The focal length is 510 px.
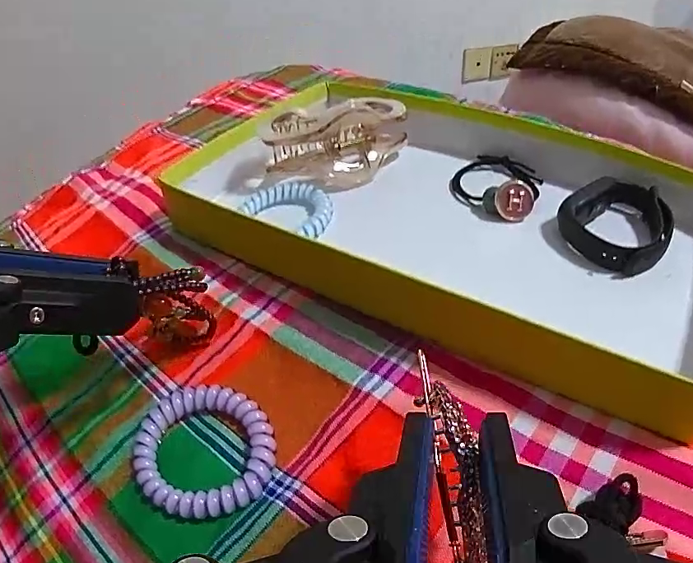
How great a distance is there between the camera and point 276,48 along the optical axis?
944 millimetres

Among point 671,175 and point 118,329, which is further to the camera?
point 671,175

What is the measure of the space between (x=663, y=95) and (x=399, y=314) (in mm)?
361

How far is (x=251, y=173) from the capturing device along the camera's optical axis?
1.029 feet

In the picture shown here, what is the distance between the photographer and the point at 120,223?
0.285 metres

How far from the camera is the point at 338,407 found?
179 millimetres

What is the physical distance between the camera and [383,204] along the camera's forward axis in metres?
0.271

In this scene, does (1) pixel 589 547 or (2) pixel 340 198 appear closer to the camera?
(1) pixel 589 547

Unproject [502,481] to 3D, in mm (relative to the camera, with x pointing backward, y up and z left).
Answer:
(-85, -37, -28)

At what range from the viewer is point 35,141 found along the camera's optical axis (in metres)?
0.809

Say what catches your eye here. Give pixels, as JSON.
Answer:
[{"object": "rhinestone hair clip", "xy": [459, 475]}]

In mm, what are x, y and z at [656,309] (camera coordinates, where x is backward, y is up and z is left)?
(-194, -12, -136)

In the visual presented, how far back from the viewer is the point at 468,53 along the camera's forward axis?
1137mm

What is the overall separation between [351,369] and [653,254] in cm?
14.7

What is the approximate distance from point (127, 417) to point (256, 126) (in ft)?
0.565

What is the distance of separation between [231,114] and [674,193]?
0.324 m

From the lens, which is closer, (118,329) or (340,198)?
(118,329)

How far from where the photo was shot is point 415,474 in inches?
3.60
